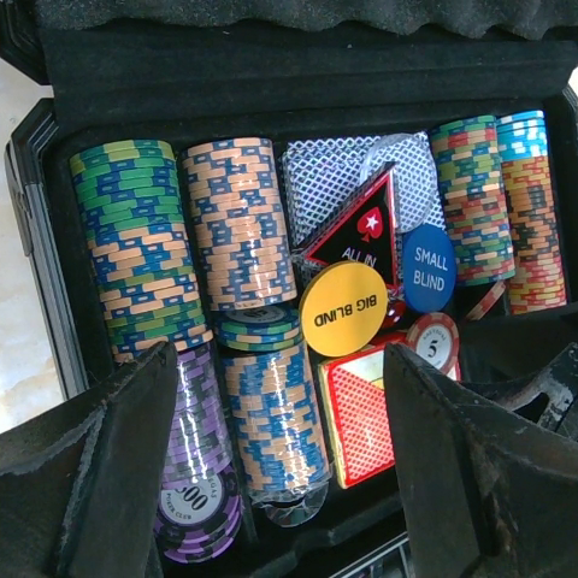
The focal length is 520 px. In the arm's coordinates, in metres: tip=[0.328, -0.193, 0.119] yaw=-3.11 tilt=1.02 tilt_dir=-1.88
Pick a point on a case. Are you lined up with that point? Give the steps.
Case: pixel (187, 72)
Spot straight below the gripper: (204, 347)
Gap right in the image ≈ -0.017 m
Gap up in the image ≈ 0.096 m
Image right, in the arm's axes = (cos(yaw), sin(yaw)) = (cos(-3.11), sin(-3.11)) = (-1.000, -0.032)
Image up, in the arm's axes = (-sin(yaw), cos(yaw)) = (0.032, -1.000)
Move = gap right × image right + gap up × image up = -0.017 × (-1.000, -0.032) + 0.096 × (0.032, -1.000) = (0.020, -0.095) m
New position = tip + move = (0.328, -0.193) + (0.020, -0.095) = (0.348, -0.288) m
Distance to move = √(0.020² + (-0.095)²) = 0.097 m
Lined up (within 0.02 m)? 0.097 ≥ 0.02, so no
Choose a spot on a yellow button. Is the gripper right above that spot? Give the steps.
Yellow button: pixel (343, 306)
Spot straight below the gripper: (204, 347)
Gap right in the image ≈ 0.073 m
Gap up in the image ≈ 0.018 m
Image right, in the arm's axes = (cos(yaw), sin(yaw)) = (cos(-3.11), sin(-3.11)) = (-1.000, -0.032)
Image up, in the arm's axes = (-sin(yaw), cos(yaw)) = (0.032, -1.000)
Move = gap right × image right + gap up × image up = 0.073 × (-1.000, -0.032) + 0.018 × (0.032, -1.000) = (-0.072, -0.020) m
New position = tip + move = (0.328, -0.193) + (-0.072, -0.020) = (0.256, -0.213) m
Distance to move = √((-0.072)² + (-0.020)²) = 0.075 m
Lined up (within 0.02 m)? 0.075 ≥ 0.02, so no
